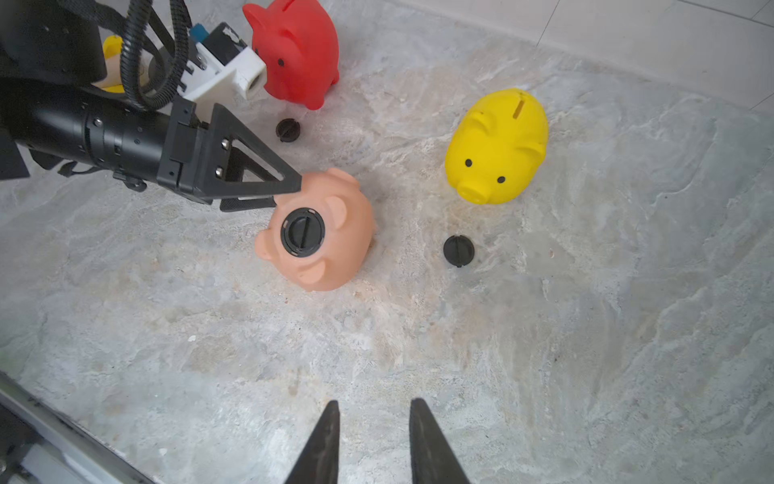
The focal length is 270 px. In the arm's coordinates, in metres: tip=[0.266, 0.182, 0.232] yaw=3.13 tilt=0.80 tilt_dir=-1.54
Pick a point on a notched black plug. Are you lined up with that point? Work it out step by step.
Notched black plug: pixel (303, 232)
Spot straight below the gripper: (384, 375)
Offset right in the picture ≈ -0.074 m
Offset up in the picture ≈ 0.119 m
Picture right, in the arm's axes = (cos(yaw), sin(yaw)) = (cos(3.13), sin(3.13)) = (-1.000, 0.012)
Picture up, in the arm's axes = (-sin(yaw), cos(yaw)) = (-0.012, -1.000)
Move = offset right × picture right + offset up × picture up = -0.074 × (-1.000, 0.012) + 0.119 × (-0.012, -1.000) = (0.073, -0.120) m
Goal = tip + move = (0.266, 0.182) + (0.073, -0.120) = (0.339, 0.062) m
Length of the move = √(0.073² + (-0.120)²) = 0.140 m
Lined up (within 0.02 m)? 0.140 ≥ 0.02, so no
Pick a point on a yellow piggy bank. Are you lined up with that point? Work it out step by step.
Yellow piggy bank: pixel (498, 146)
Spot straight below the gripper: (384, 375)
Offset right in the picture ≈ 0.115 m
Offset up in the picture ≈ 0.200 m
Picture right, in the arm's axes = (cos(yaw), sin(yaw)) = (cos(3.13), sin(3.13)) = (-1.000, 0.012)
Picture up, in the arm's axes = (-sin(yaw), cos(yaw)) = (-0.012, -1.000)
Move = offset right × picture right + offset up × picture up = 0.115 × (-1.000, 0.012) + 0.200 × (-0.012, -1.000) = (-0.117, -0.199) m
Goal = tip + move = (0.266, 0.182) + (-0.117, -0.199) = (0.149, -0.017) m
Length of the move = √((-0.117)² + (-0.199)²) = 0.231 m
Lined up (within 0.02 m)? 0.231 ≥ 0.02, so no
